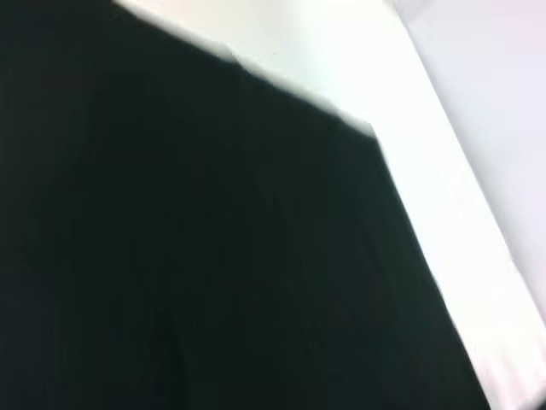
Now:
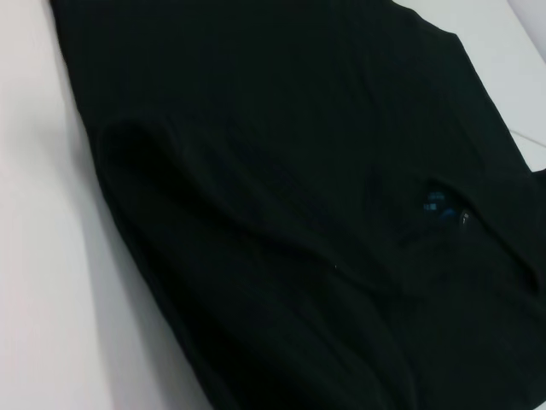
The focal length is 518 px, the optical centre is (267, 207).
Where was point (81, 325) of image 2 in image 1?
out of view
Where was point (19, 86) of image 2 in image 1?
out of view
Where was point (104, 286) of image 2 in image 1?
out of view
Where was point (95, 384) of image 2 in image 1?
out of view
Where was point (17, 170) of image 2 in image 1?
out of view
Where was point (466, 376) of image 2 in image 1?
out of view
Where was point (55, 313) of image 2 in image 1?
out of view
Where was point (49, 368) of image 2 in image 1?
out of view
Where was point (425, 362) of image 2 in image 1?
out of view
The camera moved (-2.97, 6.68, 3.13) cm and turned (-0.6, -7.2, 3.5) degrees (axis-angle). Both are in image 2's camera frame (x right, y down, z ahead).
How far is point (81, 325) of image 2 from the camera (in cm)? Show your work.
Match in image 1: out of view, so can't triangulate
Estimated depth ≈ 18.2 cm
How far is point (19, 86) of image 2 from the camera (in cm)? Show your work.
Match in image 1: out of view, so can't triangulate
Estimated depth ≈ 21.5 cm
